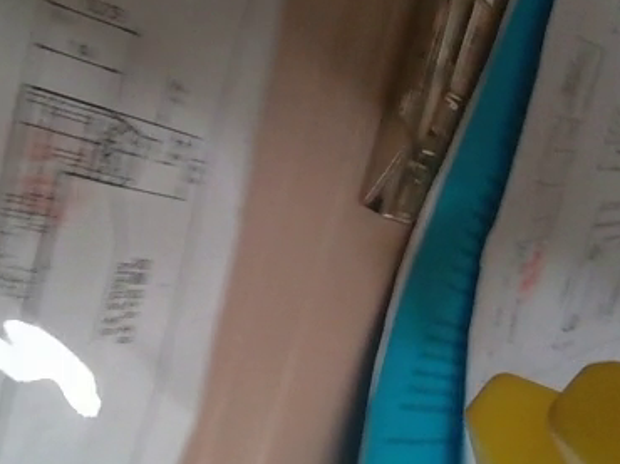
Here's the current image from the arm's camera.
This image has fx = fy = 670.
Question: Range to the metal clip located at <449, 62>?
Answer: approx. 7.7 inches

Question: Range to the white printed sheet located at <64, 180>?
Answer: approx. 4.7 inches

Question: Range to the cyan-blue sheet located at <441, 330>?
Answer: approx. 9.1 inches

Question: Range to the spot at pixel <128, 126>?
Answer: approx. 5.0 inches

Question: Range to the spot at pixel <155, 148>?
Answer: approx. 5.2 inches

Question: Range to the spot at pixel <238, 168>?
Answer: approx. 5.9 inches

